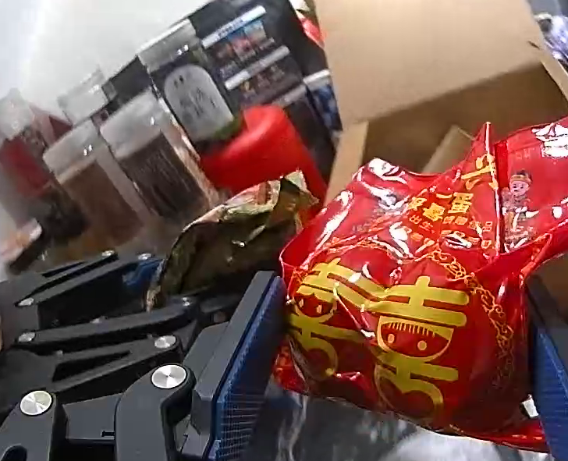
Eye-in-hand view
Who's closer to the camera, the surface at (417,45) or the surface at (107,431)?
The surface at (107,431) is in front.
What depth does the camera see the surface at (65,45) at? In cm, please.
It's 51.2cm away.
Which one is more in the foreground, the surface at (548,23) or the surface at (497,332)?
The surface at (497,332) is closer to the camera.
Farther one, the surface at (268,89) or the surface at (204,452)?
the surface at (268,89)
Let me check the distance from the surface at (417,45) to the surface at (497,332). In cm, please.
Looks like 43.6cm.
Give the 3D distance separating the surface at (548,23) and the surface at (107,431). In cm, please.
Straight line: 67.0cm.
How long would a straight line from the surface at (204,452) to the surface at (65,45) be? In cm, please.
Best guess: 56.6cm.
